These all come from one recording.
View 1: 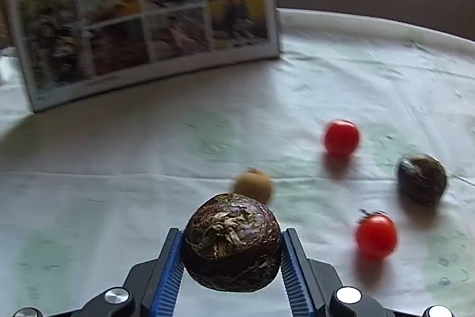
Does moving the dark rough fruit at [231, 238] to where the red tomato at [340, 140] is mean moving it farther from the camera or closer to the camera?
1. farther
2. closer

1. farther

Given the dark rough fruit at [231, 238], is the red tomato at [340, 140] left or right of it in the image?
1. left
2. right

2. right

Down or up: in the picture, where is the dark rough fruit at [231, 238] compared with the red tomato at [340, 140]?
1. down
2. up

1. down

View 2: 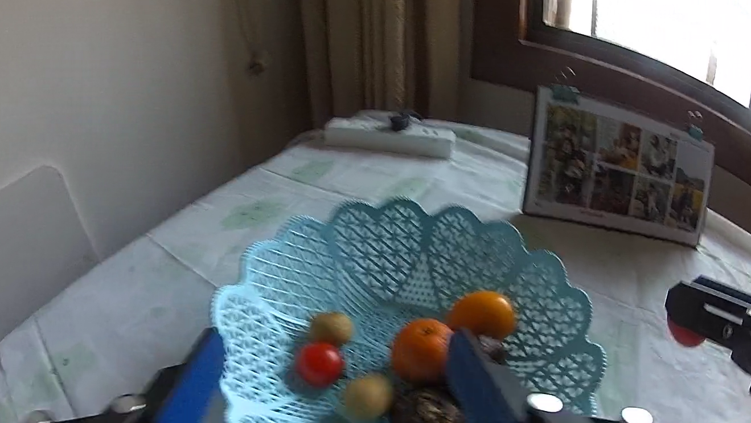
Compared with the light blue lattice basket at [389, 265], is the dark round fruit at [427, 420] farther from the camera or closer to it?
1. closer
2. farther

1. closer

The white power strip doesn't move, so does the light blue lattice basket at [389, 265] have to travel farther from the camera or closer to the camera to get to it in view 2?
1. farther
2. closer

1. farther

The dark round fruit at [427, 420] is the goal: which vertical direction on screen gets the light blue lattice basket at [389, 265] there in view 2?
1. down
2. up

1. down

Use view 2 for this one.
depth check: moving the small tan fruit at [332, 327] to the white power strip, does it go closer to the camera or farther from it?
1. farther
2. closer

1. farther

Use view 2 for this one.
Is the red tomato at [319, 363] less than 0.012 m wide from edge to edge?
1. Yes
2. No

2. No

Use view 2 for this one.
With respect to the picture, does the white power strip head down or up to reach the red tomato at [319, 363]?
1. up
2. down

2. down

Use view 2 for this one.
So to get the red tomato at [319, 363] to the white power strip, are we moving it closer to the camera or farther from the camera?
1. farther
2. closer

1. farther

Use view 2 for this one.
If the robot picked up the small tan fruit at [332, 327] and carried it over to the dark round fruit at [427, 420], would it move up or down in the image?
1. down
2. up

1. down

